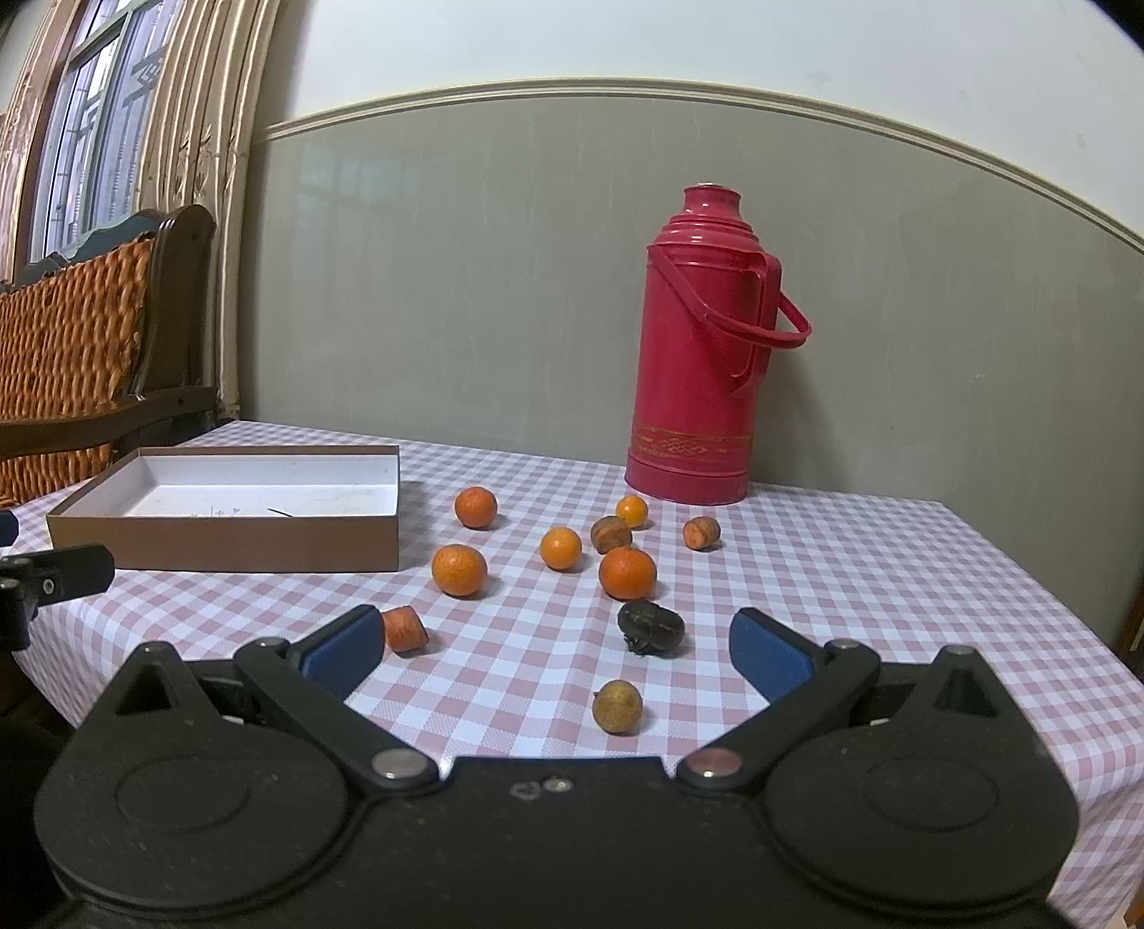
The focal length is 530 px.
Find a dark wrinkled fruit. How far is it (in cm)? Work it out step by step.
Location: (653, 630)
Edge pixels: (620, 628), (684, 625)
Size in pixels = √((684 - 620)² + (628 - 625)²) = 64 px
Real size ≈ 3.9 cm
Depth = focal length × real size / size in pixels = 530 × 3.9 / 64 = 32.3 cm
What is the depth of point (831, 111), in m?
0.550
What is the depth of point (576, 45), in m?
0.612
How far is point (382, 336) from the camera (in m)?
0.786
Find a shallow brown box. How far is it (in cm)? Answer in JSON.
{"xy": [156, 488], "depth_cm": 48.7}
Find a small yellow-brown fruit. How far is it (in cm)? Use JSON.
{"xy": [617, 707], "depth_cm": 24.0}
